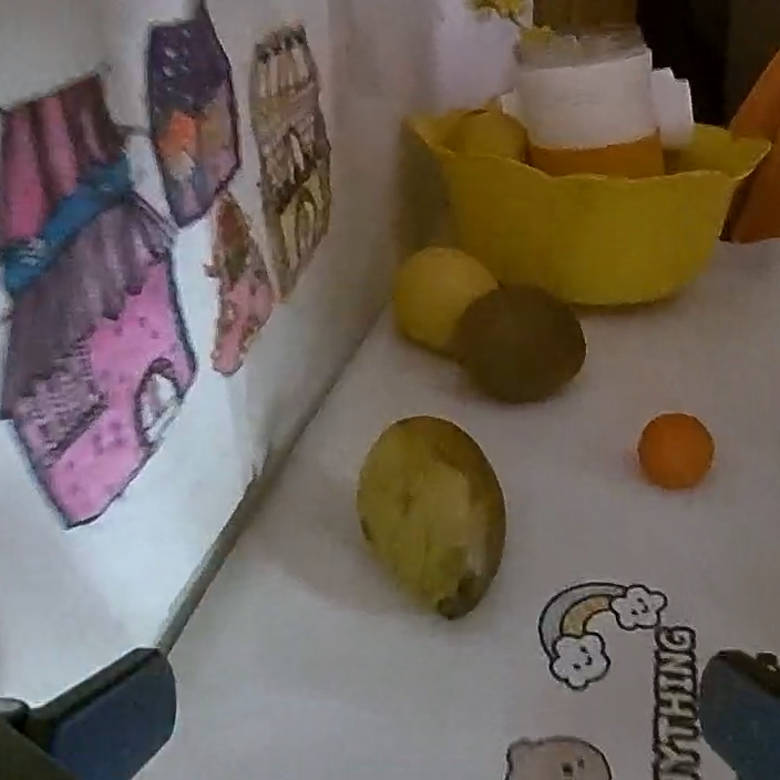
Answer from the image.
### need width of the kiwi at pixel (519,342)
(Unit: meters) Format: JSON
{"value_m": 0.059}

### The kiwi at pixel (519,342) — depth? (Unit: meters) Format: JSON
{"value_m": 0.379}

